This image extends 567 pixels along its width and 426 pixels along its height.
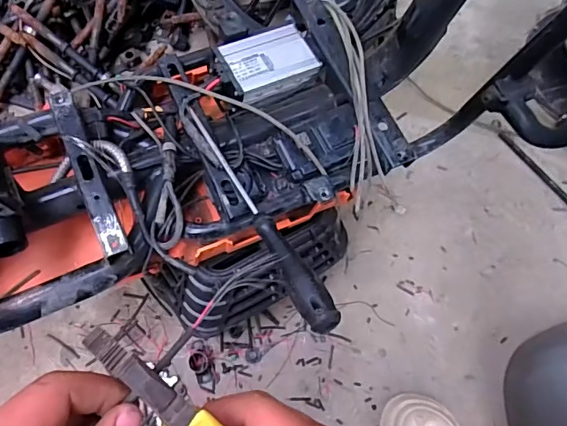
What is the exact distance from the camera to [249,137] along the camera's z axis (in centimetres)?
52.3

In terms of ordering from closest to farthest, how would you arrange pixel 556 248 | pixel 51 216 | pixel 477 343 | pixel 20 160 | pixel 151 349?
pixel 51 216 < pixel 20 160 < pixel 151 349 < pixel 477 343 < pixel 556 248

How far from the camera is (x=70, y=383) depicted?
0.190m

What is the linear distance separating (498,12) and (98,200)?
2.922ft

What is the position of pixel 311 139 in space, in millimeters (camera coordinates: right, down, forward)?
(26, -78, 503)

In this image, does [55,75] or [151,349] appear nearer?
[151,349]

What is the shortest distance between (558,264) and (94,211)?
783 mm

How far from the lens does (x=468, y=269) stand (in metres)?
0.821

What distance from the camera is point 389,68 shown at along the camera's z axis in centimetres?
53.1

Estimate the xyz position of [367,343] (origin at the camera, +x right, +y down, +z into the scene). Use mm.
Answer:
(127, 205, 754)

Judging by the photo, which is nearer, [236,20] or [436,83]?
[236,20]

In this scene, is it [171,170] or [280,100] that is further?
[280,100]

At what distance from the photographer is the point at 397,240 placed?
817 mm

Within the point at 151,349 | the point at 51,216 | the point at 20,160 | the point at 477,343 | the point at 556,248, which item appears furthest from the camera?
the point at 556,248

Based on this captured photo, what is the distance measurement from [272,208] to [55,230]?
25.6 cm

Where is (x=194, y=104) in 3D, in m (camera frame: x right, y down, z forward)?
(-0.099, -0.117, 0.496)

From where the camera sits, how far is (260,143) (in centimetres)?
52.3

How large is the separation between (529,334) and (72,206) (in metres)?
0.728

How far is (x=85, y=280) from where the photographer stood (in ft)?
1.437

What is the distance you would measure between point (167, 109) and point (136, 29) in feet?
1.354

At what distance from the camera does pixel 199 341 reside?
2.354 feet

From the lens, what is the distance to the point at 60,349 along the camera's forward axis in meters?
0.682

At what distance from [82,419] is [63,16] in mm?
830
